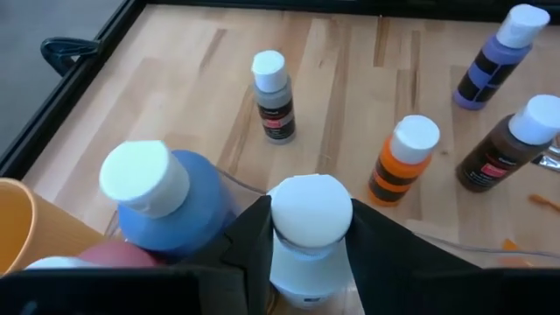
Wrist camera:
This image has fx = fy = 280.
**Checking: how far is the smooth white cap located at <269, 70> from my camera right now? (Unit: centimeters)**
Its depth is about 22 cm.

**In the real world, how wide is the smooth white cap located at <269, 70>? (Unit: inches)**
It measures about 1 in.

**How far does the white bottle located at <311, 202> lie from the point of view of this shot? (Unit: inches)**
Roughly 4 in.

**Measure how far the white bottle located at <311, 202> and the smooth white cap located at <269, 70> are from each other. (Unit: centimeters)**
approx 15 cm

